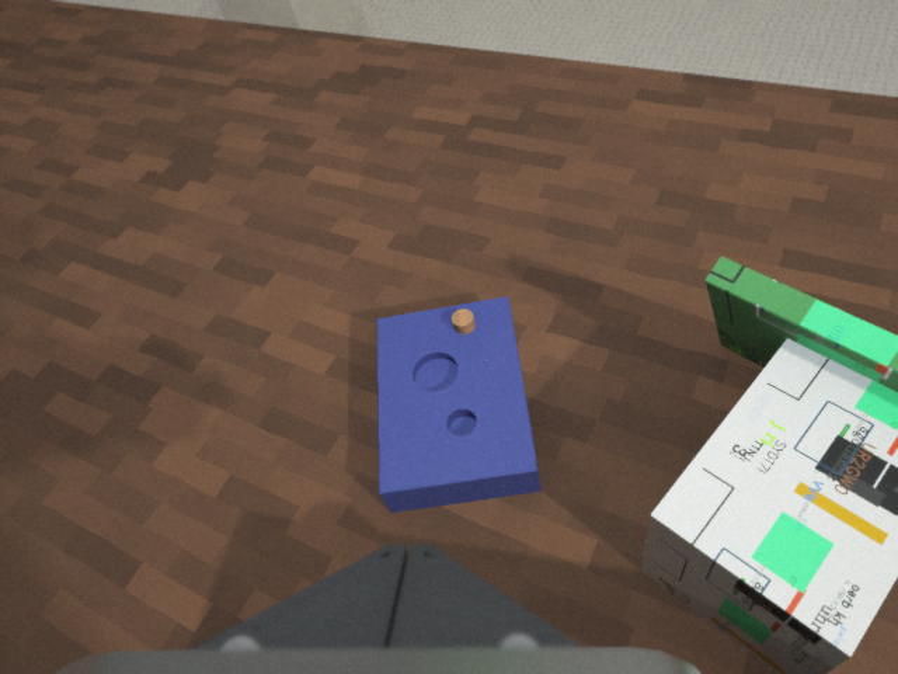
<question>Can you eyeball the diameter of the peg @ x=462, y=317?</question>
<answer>1.0 centimeters</answer>
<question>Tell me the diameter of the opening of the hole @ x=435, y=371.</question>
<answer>2.1 centimeters</answer>
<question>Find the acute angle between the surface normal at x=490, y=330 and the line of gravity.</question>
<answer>0 degrees</answer>
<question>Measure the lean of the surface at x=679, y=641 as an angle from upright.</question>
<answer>90 degrees</answer>
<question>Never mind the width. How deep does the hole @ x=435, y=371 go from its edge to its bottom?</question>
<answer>0.5 centimeters</answer>
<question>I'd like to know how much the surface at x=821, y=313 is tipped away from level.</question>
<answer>22 degrees</answer>
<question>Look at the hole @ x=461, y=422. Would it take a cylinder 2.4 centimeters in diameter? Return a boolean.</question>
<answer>False</answer>
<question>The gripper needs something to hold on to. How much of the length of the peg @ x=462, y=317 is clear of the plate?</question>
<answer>0.6 centimeters</answer>
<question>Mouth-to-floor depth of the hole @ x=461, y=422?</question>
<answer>0.6 centimeters</answer>
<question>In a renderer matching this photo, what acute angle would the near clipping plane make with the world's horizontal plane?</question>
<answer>38 degrees</answer>
